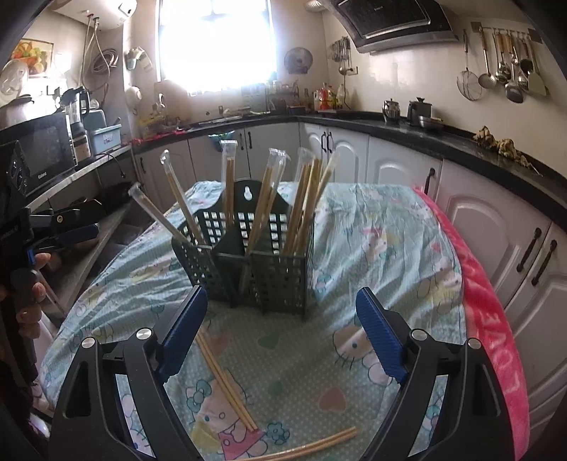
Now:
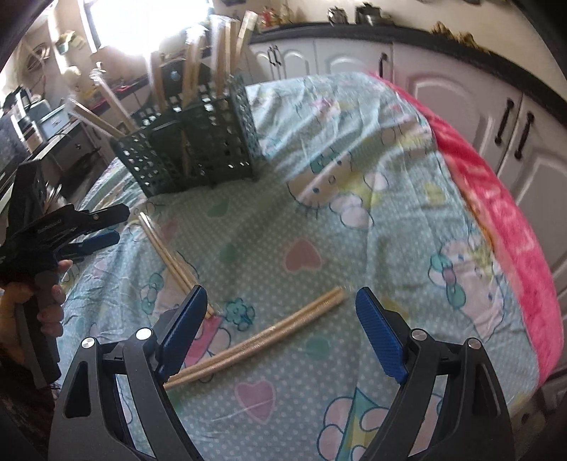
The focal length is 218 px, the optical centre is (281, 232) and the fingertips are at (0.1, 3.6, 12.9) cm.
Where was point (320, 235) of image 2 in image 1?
[349, 385]
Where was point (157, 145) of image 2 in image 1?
[220, 263]
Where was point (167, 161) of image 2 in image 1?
[226, 279]
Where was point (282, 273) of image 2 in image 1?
[315, 410]
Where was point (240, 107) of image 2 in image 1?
[308, 260]
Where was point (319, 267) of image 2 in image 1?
[344, 410]
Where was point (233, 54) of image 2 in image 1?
[311, 198]
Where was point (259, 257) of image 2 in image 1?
[299, 394]
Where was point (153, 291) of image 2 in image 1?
[200, 395]
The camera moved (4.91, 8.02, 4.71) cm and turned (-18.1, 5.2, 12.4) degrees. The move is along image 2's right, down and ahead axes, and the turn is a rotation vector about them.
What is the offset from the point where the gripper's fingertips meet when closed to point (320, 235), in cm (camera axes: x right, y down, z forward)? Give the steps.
Match in image 1: (349, 385)
Lens distortion: too large to triangulate
Estimated depth ≈ 18.6 cm
Right of the camera = (x - centre x) × depth / focal length = (320 - 281) × 18.6 / 218 = 3.3 cm
Down from the camera = (y - centre y) × depth / focal length = (235 - 232) × 18.6 / 218 = 0.3 cm
From the fingertips = (right, down, depth) - fingertips = (3.3, 0.3, 18.6) - (0.1, 3.6, 12.9) = (3.2, -3.3, 5.7) cm
Between the fingers? no
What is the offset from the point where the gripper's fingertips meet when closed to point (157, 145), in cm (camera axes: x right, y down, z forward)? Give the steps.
Match in image 1: (220, 263)
Lens distortion: too large to triangulate
Estimated depth ≈ 20.9 cm
Right of the camera ≈ -14.4 cm
Down from the camera ≈ -10.2 cm
From the fingertips = (right, down, depth) - fingertips = (-14.4, -10.2, 20.9) - (0.1, 3.6, 12.9) = (-14.5, -13.8, 8.0) cm
Between the fingers? no
